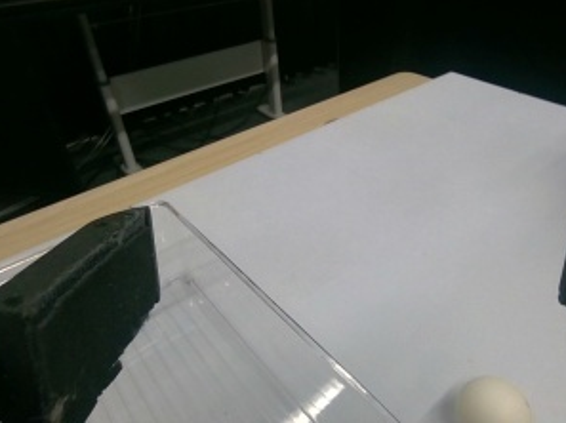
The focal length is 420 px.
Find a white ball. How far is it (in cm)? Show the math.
Location: (492, 402)
Edge pixels: (458, 400), (526, 400)
Size in pixels = 526 - 458 = 68 px
Actual size ≈ 3.6 cm
Depth = focal length × actual size / size in pixels = 420 × 3.6 / 68 = 22.2 cm
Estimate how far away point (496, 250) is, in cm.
37.0
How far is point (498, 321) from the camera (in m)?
0.31
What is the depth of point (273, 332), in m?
0.30
